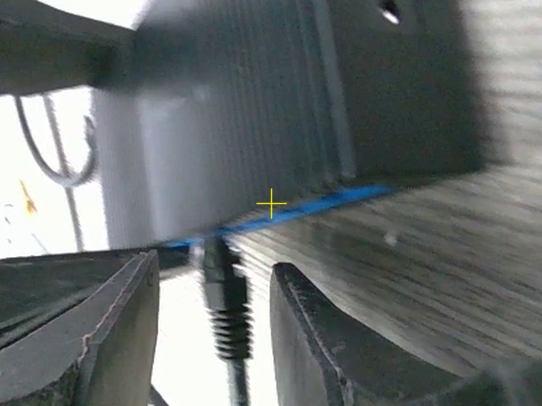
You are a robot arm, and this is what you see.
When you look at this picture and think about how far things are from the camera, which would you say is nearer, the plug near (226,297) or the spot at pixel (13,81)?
The plug near (226,297)
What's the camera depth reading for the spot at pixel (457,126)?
0.100 m
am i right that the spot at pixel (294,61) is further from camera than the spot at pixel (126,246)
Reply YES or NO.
NO
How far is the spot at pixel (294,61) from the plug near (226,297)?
0.073 m
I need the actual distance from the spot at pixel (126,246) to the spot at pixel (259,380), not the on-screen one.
0.063 m
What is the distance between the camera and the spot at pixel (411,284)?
0.127 m
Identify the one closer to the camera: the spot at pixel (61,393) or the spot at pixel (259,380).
The spot at pixel (61,393)
